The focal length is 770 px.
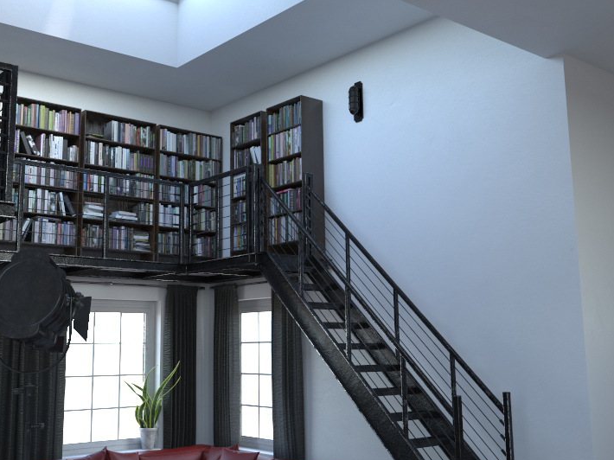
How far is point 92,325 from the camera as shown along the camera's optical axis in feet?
26.6

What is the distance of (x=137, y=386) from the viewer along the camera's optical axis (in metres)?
8.27

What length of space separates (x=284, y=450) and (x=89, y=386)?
216 cm

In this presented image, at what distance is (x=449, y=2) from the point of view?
16.1ft

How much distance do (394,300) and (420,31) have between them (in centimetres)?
241

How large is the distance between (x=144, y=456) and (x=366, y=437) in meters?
2.37

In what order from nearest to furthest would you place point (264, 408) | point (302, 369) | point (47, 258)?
point (47, 258)
point (302, 369)
point (264, 408)

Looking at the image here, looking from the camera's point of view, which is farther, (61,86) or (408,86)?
(61,86)

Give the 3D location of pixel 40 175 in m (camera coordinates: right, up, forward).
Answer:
(-2.41, 0.49, 6.80)

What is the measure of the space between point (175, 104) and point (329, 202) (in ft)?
8.42

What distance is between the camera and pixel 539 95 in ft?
19.5

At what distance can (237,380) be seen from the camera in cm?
833

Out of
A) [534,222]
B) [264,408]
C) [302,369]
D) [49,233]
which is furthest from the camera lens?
[264,408]

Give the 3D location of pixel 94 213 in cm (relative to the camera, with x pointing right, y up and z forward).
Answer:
(-220, 17, 783)

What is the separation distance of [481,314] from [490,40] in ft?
7.27

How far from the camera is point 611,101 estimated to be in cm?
623

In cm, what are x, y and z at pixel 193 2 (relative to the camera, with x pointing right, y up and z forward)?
(-115, 231, 767)

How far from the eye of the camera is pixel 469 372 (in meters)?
5.82

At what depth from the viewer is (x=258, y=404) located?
8.36 meters

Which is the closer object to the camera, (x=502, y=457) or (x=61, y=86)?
(x=502, y=457)

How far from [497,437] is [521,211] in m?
1.72

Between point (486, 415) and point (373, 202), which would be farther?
point (373, 202)

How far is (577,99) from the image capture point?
5.87 metres
